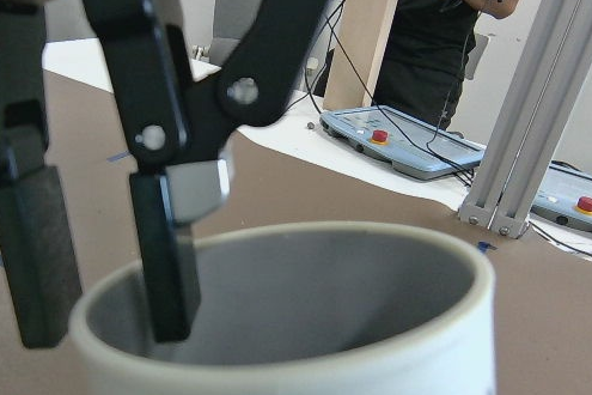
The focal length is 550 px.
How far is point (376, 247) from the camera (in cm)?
14.4
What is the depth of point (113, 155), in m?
0.656
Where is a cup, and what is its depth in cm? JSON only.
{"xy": [334, 362], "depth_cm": 8.3}
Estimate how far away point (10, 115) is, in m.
0.121
